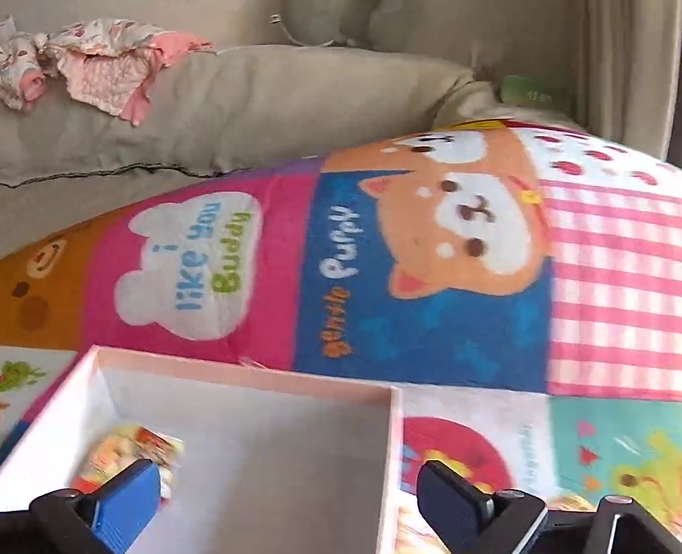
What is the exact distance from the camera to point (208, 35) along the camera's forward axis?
1097 millimetres

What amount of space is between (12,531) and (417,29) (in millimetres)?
1167

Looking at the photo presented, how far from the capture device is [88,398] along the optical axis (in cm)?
27.6

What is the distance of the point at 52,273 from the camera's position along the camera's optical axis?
0.412 metres

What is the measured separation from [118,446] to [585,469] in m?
0.316

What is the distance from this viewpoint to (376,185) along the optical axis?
42.1 centimetres

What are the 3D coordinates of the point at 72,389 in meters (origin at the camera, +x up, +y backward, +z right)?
(-0.064, -0.259, -0.160)

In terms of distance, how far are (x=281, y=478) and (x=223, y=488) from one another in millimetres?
37

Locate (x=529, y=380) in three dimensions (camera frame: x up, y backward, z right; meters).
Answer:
(-0.074, -0.351, 0.145)

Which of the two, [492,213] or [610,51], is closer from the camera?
[492,213]

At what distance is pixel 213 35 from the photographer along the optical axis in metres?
1.096

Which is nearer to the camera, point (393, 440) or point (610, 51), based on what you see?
point (393, 440)

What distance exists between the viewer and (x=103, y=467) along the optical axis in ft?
0.848

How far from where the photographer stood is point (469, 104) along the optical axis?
32.75 inches

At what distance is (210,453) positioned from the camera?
295 millimetres

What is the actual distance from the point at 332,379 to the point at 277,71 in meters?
0.841

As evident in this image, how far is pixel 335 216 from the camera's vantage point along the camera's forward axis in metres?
0.402

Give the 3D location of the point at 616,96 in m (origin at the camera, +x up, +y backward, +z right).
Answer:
(0.312, -0.691, 0.459)

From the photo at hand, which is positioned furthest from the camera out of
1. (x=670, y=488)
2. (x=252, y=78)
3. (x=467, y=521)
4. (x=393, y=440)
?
(x=252, y=78)

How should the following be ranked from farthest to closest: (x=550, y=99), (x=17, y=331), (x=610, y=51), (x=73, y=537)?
(x=550, y=99), (x=610, y=51), (x=17, y=331), (x=73, y=537)

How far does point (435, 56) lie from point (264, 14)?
1.345 feet

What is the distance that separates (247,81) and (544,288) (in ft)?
2.634

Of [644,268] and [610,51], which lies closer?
[644,268]
